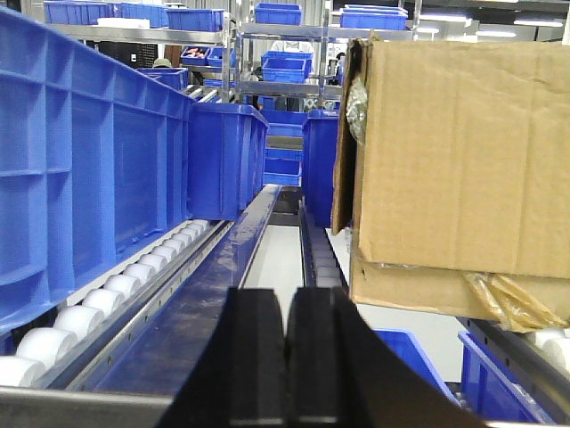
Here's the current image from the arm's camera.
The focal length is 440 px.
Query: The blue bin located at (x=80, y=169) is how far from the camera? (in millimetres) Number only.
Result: 320
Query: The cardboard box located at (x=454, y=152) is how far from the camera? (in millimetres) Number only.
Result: 303
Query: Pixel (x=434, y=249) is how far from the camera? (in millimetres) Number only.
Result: 310
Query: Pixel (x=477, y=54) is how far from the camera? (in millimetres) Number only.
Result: 296
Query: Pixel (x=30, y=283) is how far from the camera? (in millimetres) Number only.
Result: 260
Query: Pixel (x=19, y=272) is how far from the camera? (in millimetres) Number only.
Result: 252
